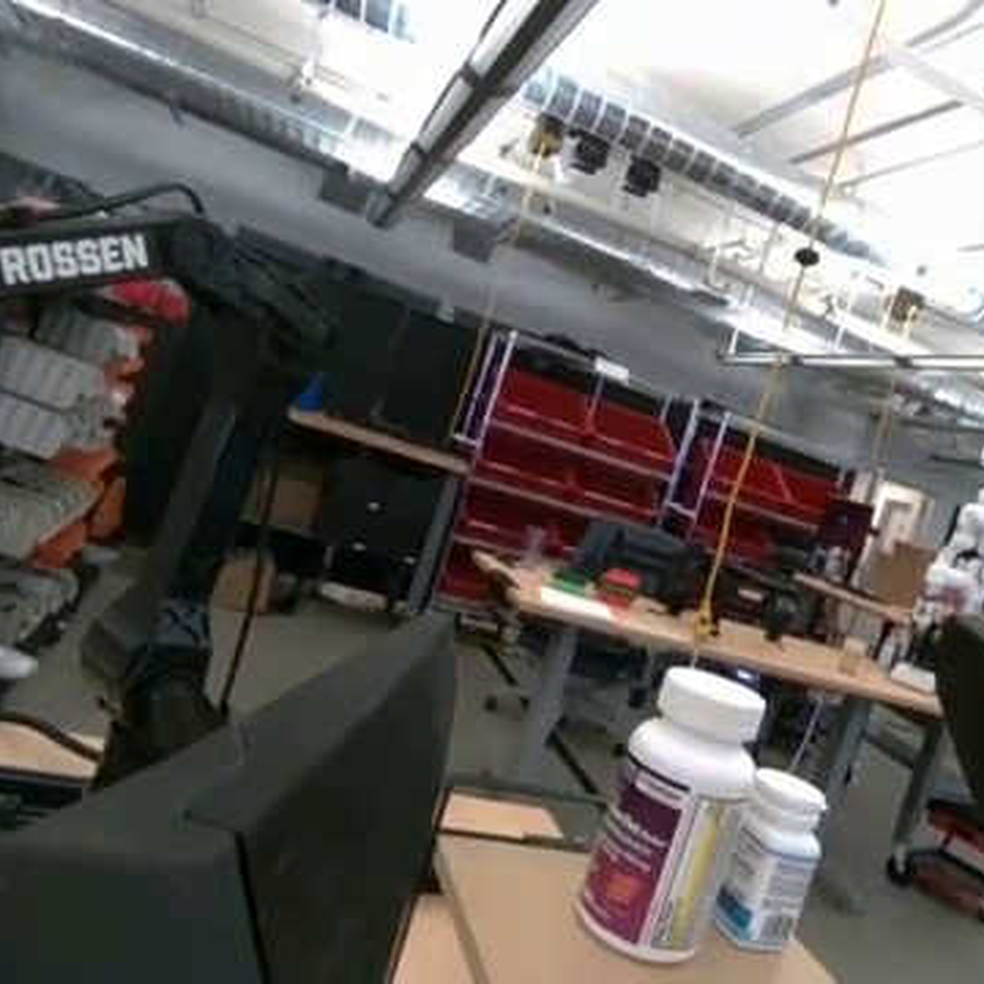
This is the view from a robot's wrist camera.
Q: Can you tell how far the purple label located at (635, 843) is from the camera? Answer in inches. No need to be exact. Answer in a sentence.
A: From the lens, the purple label located at (635, 843) is about 16 inches away.
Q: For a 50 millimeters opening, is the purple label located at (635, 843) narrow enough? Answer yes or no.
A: yes
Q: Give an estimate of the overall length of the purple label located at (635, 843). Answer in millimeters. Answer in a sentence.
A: The object referred to as the purple label located at (635, 843) is roughly 77 millimeters long.
